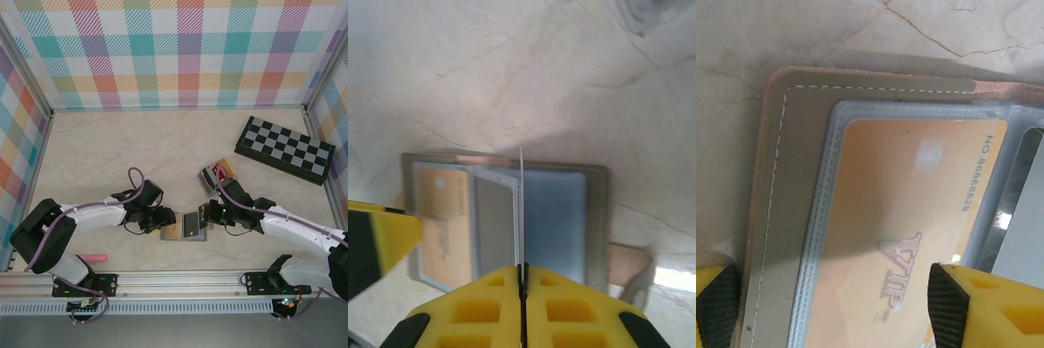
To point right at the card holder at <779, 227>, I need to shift 1.3 cm left and 1.6 cm up.
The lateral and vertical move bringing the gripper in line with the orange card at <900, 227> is 1.9 cm right and 0.6 cm up.
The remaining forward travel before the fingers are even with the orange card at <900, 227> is 1.5 cm.
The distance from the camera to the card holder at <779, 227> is 8.7 cm.
